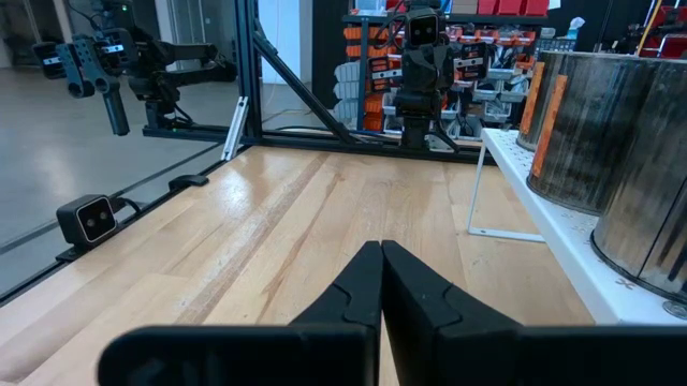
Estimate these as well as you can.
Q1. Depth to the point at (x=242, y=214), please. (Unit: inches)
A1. 19.4 in

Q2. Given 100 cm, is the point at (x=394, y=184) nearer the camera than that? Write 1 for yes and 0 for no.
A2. 1

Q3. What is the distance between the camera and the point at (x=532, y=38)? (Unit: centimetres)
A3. 201.9 cm

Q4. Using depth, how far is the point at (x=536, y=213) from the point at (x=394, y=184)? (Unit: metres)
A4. 0.389 m

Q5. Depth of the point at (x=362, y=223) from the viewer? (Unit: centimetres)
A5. 48.2 cm

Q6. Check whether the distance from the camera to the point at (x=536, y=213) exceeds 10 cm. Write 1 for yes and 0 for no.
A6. 1

